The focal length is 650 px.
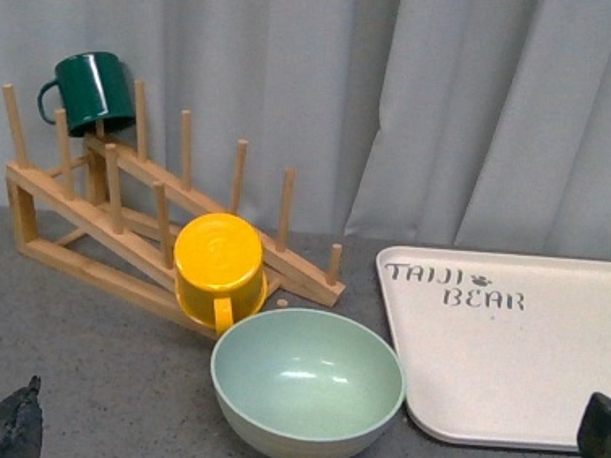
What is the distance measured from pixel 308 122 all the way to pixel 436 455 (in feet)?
1.17

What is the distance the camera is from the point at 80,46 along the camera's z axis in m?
0.66

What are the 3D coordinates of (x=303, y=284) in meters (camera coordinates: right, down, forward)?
(-0.002, 0.054, 0.626)

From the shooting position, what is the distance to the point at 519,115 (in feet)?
2.23

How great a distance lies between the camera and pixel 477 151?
2.368ft

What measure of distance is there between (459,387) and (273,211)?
0.29 m

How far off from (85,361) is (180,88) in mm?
306

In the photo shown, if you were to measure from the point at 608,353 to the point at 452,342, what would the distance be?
14.6 cm

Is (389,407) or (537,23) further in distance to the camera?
(537,23)

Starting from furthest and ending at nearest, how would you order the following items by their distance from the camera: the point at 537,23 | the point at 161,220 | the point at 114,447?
the point at 537,23 → the point at 161,220 → the point at 114,447

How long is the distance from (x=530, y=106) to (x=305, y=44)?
232mm

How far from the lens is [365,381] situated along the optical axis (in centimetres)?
48.6

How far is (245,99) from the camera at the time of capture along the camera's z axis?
678 mm

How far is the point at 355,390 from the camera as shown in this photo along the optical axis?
0.49m

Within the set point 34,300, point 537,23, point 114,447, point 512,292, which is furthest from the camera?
point 512,292

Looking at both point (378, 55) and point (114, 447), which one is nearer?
point (114, 447)

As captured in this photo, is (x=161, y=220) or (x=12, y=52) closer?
(x=161, y=220)

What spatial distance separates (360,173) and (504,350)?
0.809 ft

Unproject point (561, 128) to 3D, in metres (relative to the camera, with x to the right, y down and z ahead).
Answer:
(0.257, -0.099, 0.690)

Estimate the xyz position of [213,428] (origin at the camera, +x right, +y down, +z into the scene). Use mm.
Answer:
(-68, 148, 466)

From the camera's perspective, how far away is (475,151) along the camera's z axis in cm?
72.2

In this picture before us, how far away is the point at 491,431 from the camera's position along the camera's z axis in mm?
495

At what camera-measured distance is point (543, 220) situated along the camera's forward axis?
744 mm
